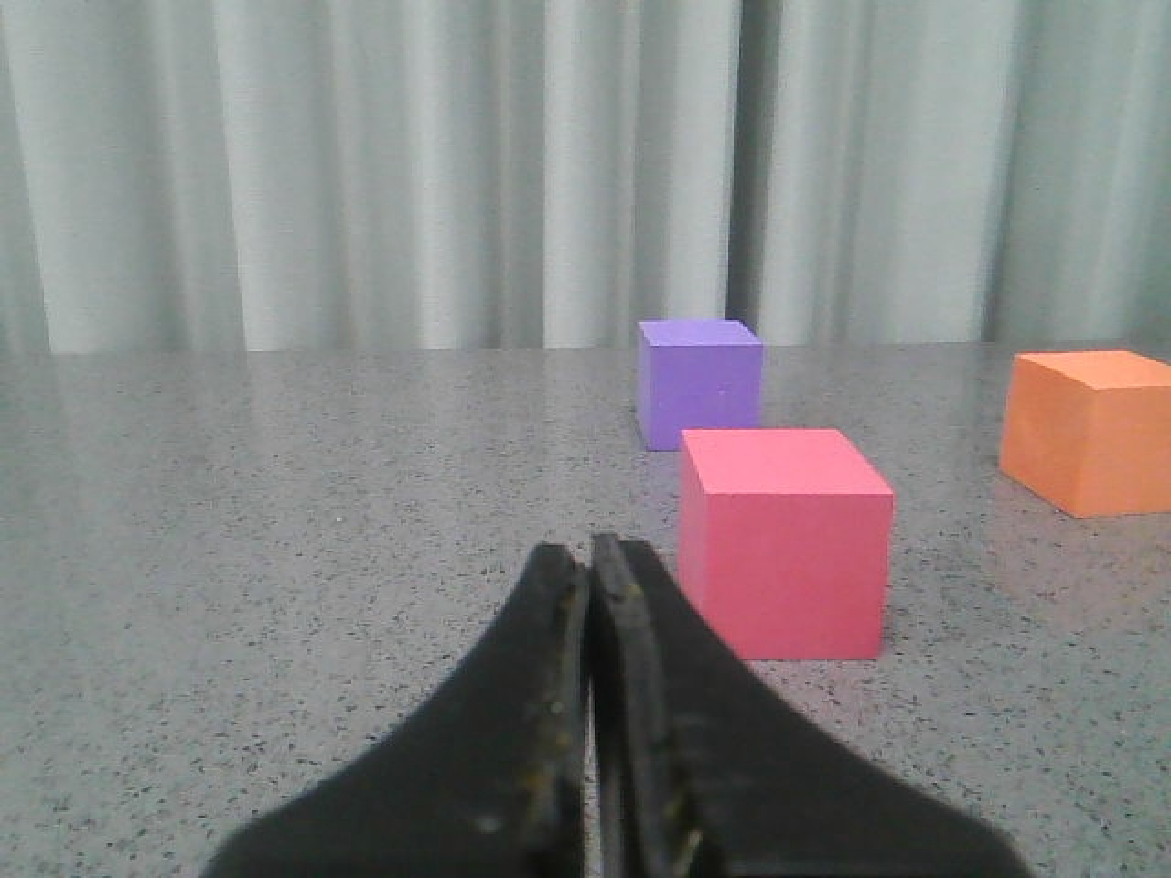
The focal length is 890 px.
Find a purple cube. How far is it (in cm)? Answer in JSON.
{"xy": [698, 364], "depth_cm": 47.9}
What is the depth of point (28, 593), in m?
0.345
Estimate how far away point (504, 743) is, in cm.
7.1
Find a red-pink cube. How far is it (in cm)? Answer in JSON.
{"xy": [787, 513], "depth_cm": 28.6}
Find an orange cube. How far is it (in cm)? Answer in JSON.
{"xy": [1087, 412], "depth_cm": 40.1}
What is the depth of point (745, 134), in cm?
70.1
